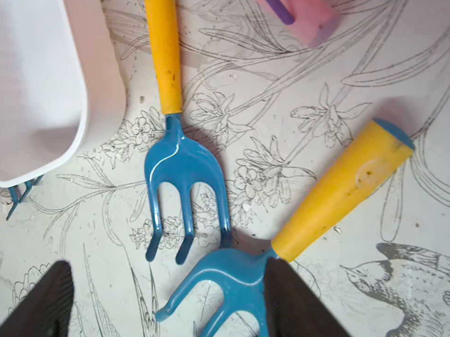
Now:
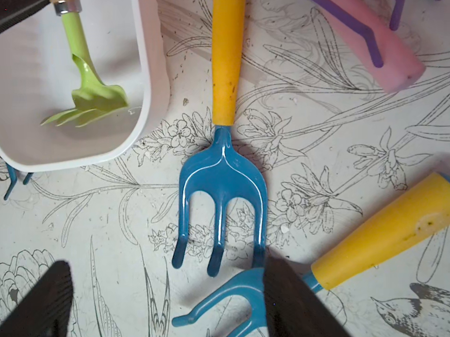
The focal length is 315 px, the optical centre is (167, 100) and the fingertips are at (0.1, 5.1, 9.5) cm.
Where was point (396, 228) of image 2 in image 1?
[338, 184]
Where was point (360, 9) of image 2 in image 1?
out of view
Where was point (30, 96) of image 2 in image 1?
[15, 121]
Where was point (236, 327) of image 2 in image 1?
[214, 314]
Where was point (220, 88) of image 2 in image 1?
[162, 78]
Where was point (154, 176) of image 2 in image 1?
[126, 176]
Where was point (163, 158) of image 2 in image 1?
[131, 157]
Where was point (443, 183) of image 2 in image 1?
[375, 128]
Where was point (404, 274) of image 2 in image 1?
[368, 235]
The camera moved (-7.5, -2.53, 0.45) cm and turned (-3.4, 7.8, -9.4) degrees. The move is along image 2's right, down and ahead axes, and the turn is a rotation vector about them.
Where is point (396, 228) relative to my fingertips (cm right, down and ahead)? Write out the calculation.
In image 1: (338, 184)
Lens distortion: small
Without the rotation = (338, 184) rotated by (3.4, -7.8, 9.4) degrees = (271, 181)
Parallax in x = 271 − 396 = -125 px
Pixels from centre = 271 − 167 = 104 px
Depth = (focal length × move right − pixels from centre × move ahead) ÷ parallax = (315 × (-7.5) − 104 × 0.45) ÷ (-125) = (-2362.5 − 46.8) ÷ (-125) = -2409.3 ÷ (-125) = 19.3 cm
Right of the camera ≈ 14.0 cm
Down from the camera ≈ 7.3 cm
Offset = (right, down, depth) − fingertips = (14.0, 7.3, 19.3) − (0.1, 5.1, 9.5) = (13.9, 2.2, 9.8) cm
If I closed now, would that point be between the fingertips? no
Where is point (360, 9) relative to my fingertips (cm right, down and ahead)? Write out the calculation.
In image 1: out of view, so can't triangulate
Depth by eye ≈ 19.7 cm
Right of the camera ≈ 12.1 cm
Down from the camera ≈ -5.3 cm
Offset = (right, down, depth) − fingertips = (12.1, -5.3, 19.7) − (0.1, 5.1, 9.5) = (12.0, -10.4, 10.2) cm
If I closed now, would that point be between the fingertips? no
